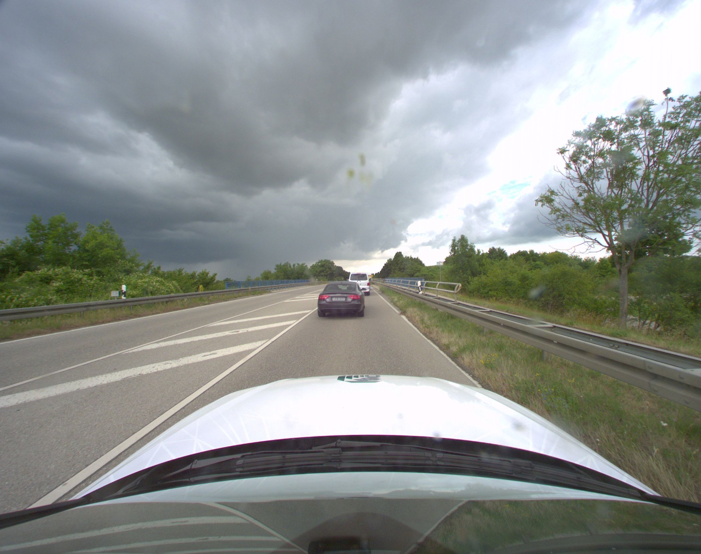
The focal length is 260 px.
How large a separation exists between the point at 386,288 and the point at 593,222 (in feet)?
63.0

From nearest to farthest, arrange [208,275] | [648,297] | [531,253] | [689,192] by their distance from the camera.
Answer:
[689,192] < [648,297] < [208,275] < [531,253]

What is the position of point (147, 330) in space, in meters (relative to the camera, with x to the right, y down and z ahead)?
(-6.35, 1.66, 7.99)

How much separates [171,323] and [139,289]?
7.47 m

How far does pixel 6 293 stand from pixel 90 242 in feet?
18.9

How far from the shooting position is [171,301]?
14.0 m

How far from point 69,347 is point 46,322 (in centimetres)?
382

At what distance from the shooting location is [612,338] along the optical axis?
5967 mm

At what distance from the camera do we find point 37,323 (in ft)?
26.2

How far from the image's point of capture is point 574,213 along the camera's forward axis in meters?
7.91

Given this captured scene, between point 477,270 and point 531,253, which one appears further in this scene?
point 531,253

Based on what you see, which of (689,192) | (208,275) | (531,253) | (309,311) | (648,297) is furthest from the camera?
(531,253)

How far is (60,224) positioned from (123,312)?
8765mm

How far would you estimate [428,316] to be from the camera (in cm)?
836

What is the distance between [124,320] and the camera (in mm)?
9999

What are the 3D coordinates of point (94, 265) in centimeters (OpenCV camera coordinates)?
(-1494, -58, 1500)

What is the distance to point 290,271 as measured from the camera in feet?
180

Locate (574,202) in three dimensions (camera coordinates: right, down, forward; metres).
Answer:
(6.63, -2.19, 7.94)

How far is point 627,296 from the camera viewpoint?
841 cm

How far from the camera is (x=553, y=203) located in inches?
367

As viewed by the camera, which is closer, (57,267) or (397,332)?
(397,332)

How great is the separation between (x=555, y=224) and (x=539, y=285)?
448 centimetres
